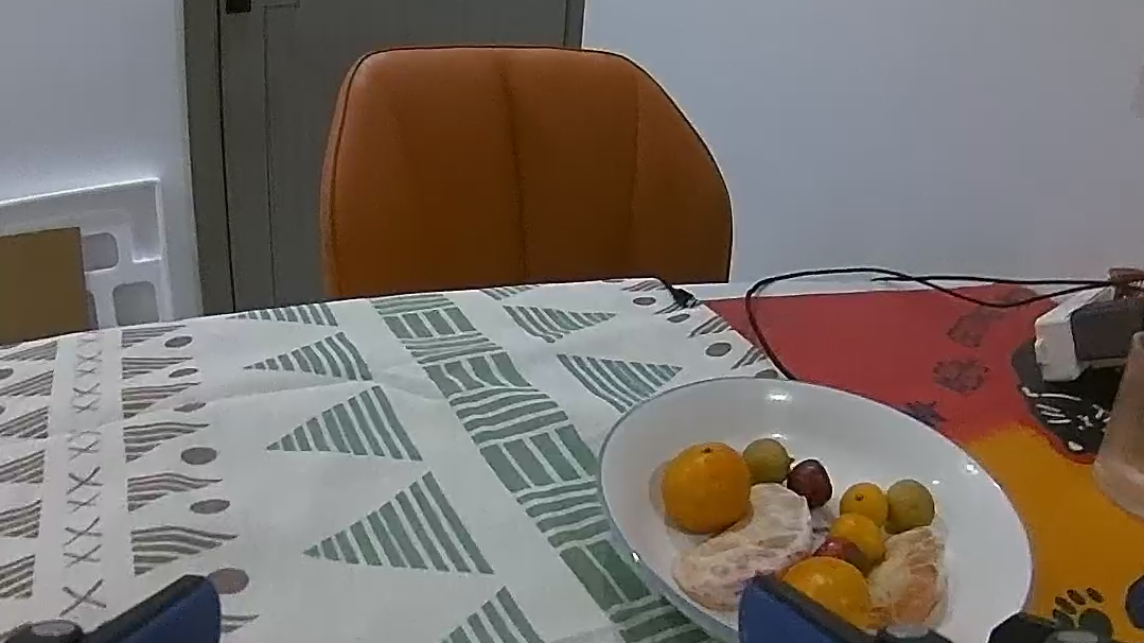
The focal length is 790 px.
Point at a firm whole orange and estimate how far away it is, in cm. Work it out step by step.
Position in the image: (706, 479)
Endpoints: (706, 442), (706, 533)
Size in pixels = 533 − 442 = 91 px
Actual size ≈ 4.1 cm
Distance from the camera = focal length × actual size ÷ size in pixels = 790 × 4.1 ÷ 91 = 35.6 cm
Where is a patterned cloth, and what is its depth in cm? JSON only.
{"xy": [376, 473], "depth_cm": 38.6}
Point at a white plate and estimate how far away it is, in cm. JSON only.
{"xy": [854, 435], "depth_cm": 39.0}
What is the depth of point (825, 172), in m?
1.087
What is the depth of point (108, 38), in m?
1.386
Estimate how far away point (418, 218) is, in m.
0.764
